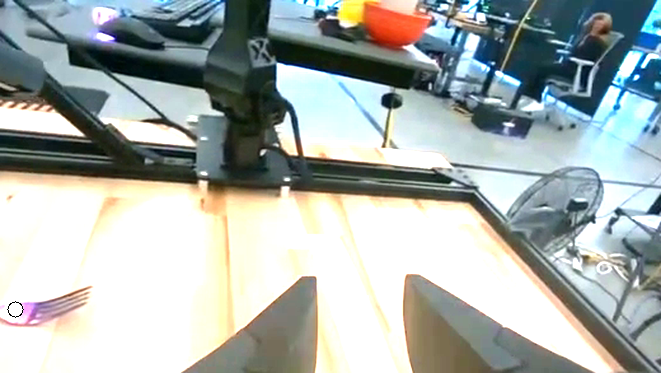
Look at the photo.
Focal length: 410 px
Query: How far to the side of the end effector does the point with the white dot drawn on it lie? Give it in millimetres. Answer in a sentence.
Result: Roughly 255 mm to the left for the point with the white dot drawn on it.
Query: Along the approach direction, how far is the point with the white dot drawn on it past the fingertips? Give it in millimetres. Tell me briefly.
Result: 182 mm.
